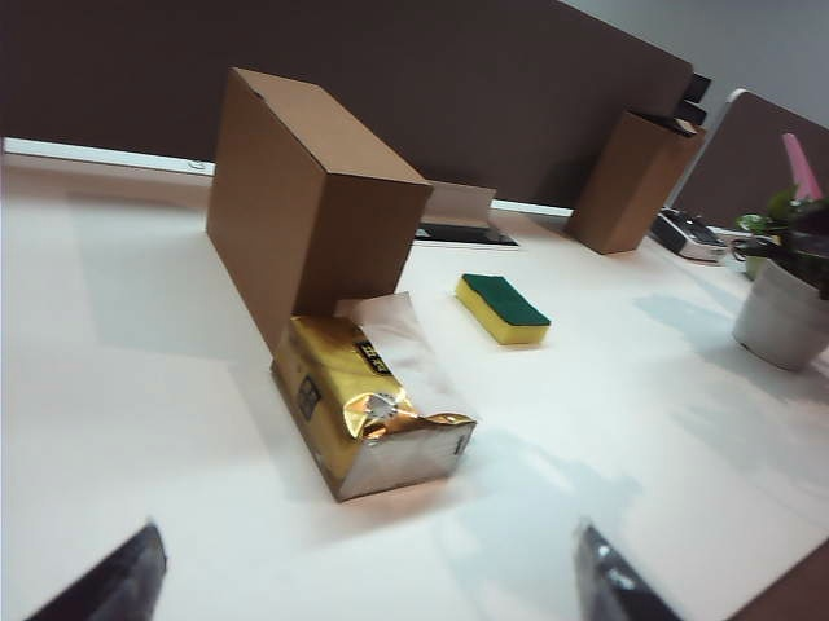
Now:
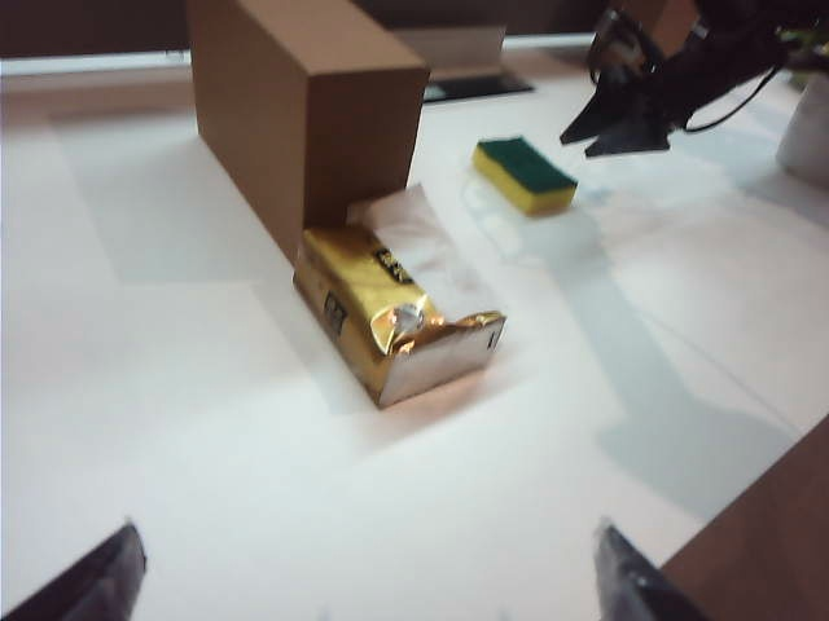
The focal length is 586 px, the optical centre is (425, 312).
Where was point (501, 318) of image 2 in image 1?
[471, 423]
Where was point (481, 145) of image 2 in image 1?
[465, 277]
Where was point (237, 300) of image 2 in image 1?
[213, 376]
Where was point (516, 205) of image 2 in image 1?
[492, 334]
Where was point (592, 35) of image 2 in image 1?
[570, 210]
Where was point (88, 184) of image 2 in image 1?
[91, 254]
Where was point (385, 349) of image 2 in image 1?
[354, 433]
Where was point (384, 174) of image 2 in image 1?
[375, 276]
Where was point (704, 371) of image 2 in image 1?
[663, 512]
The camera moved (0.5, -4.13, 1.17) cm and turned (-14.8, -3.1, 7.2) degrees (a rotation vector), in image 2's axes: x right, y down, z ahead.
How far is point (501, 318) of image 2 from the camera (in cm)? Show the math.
In image 1: (471, 423)
Lens distortion: small
Without the rotation = (471, 423) rotated by (14.8, 3.1, -7.2) degrees = (506, 262)
Disparity in y = 262 − 318 = -56 px
Pixels from centre = 262 − 312 = -50 px
Depth = (focal length × move down − pixels from centre × move ahead) ÷ disparity = (586 × (-4.13) − (-50) × 1.17) ÷ (-56) = (-2420.18 − (-58.5)) ÷ (-56) = -2361.68 ÷ (-56) = 42.2 cm
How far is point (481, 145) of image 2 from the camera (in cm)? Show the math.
In image 1: (465, 277)
Lens distortion: small
Without the rotation = (465, 277) rotated by (14.8, 3.1, -7.2) degrees = (485, 112)
Disparity in y = 112 − 145 = -33 px
Pixels from centre = 112 − 312 = -200 px
Depth = (focal length × move down − pixels from centre × move ahead) ÷ disparity = (586 × (-4.13) − (-200) × 1.17) ÷ (-33) = (-2420.18 − (-234)) ÷ (-33) = -2186.18 ÷ (-33) = 66.2 cm
